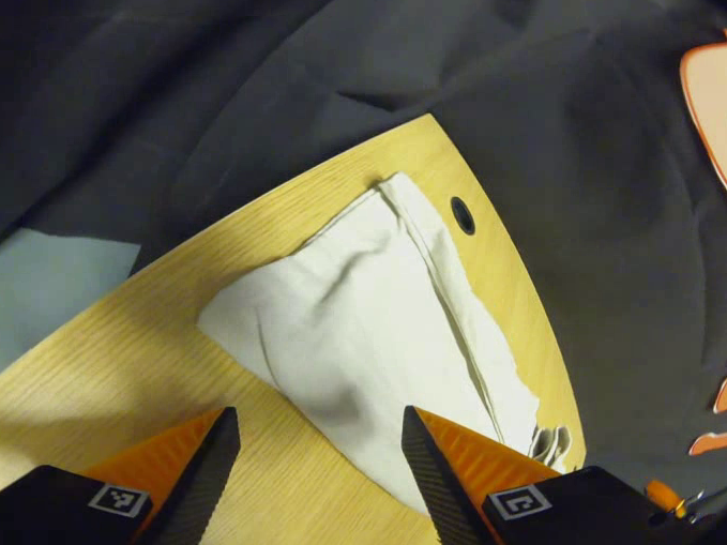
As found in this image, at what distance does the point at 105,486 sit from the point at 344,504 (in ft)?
0.570

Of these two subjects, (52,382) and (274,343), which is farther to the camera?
(274,343)

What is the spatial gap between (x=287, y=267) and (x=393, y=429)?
0.144 meters

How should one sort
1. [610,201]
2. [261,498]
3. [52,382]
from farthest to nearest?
[610,201]
[261,498]
[52,382]

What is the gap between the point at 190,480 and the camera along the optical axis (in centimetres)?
7.2

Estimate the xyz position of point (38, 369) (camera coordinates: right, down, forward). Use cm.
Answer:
(-14.5, 5.2, 9.6)

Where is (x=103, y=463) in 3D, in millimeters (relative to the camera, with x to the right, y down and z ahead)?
(-79, 70, 68)

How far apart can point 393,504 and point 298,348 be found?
0.530 feet

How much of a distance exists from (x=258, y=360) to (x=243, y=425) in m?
0.043

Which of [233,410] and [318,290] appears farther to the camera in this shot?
[318,290]

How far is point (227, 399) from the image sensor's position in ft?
0.521

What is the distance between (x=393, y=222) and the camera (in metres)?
0.296

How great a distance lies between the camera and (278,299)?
19.0 centimetres

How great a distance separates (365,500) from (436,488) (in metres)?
0.141

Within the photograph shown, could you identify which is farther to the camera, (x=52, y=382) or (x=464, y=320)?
(x=464, y=320)

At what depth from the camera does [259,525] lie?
137 mm

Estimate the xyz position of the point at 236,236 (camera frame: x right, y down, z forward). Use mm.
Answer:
(-75, -25, 191)

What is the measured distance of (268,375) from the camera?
18.0 centimetres

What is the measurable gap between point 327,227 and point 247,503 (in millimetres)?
211

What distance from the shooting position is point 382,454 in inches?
7.92

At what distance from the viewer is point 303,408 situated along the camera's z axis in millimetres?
187

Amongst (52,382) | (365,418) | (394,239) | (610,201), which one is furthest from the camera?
(610,201)

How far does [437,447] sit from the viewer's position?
10.5cm
